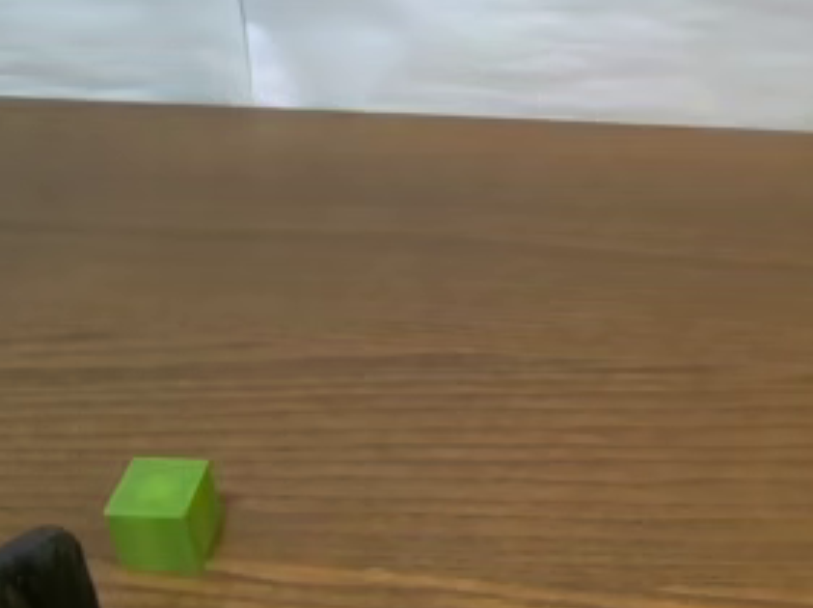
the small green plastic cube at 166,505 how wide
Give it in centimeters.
Around 3.6 centimeters, I'd say.
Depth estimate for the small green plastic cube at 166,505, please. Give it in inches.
The camera is 11.8 inches from the small green plastic cube at 166,505.
